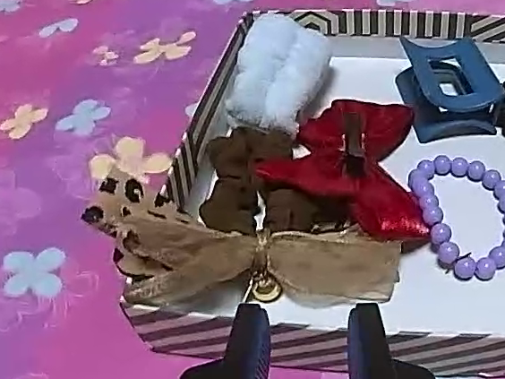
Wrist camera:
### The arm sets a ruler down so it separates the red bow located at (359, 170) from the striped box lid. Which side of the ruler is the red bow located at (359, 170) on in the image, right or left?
left

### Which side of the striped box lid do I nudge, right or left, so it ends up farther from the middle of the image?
left

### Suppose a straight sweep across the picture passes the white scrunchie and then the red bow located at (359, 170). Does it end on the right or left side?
right

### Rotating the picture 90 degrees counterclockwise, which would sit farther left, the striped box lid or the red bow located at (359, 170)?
the red bow

